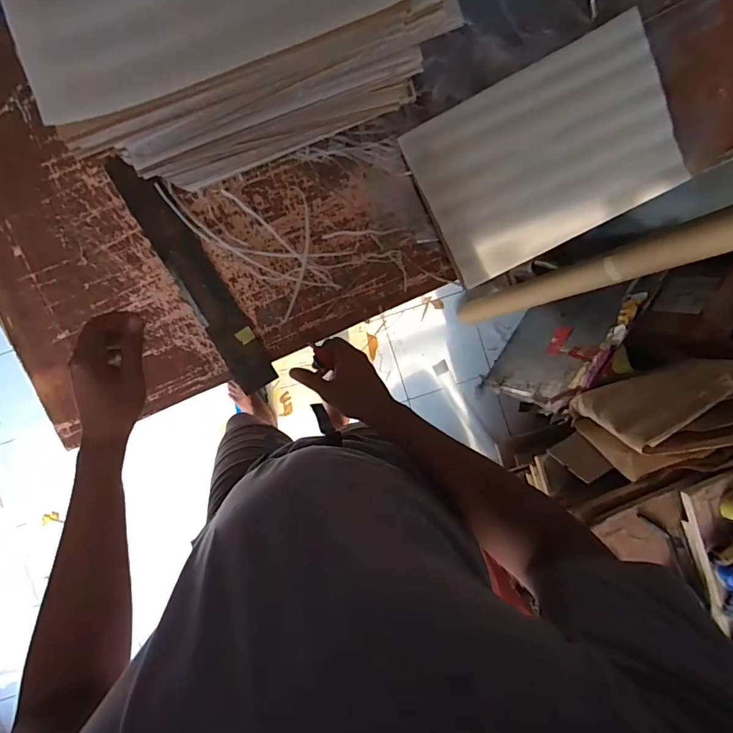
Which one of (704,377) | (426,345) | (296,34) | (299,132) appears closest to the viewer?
(296,34)

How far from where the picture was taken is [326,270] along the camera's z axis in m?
0.658

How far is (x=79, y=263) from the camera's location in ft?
2.007

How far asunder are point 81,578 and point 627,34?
928 millimetres

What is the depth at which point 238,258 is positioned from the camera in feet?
2.101

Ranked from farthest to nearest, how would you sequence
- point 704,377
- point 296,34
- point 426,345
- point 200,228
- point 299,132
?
point 426,345 > point 704,377 > point 200,228 > point 299,132 > point 296,34

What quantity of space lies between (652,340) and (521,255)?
28.19 inches

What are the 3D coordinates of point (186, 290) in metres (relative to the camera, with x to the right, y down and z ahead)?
(-0.275, -0.113, 0.633)

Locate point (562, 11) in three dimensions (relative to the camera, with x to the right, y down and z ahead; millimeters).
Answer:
(263, -491, 665)

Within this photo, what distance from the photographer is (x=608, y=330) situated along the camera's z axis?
120.7 cm

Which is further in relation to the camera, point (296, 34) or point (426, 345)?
point (426, 345)

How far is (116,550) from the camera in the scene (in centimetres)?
43.9

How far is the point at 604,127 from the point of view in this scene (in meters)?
0.646

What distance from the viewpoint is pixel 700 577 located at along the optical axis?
2.872ft

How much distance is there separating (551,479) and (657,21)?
2.771 ft

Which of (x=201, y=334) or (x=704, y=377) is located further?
(x=704, y=377)

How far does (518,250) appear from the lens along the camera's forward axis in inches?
26.37

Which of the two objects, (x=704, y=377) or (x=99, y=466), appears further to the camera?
(x=704, y=377)

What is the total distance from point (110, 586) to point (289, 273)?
18.06 inches

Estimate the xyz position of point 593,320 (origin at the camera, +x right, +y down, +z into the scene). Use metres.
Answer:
(0.605, -0.122, 1.296)

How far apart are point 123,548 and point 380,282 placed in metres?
0.485

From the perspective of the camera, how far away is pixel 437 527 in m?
0.405

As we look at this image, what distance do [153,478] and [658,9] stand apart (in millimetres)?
1551
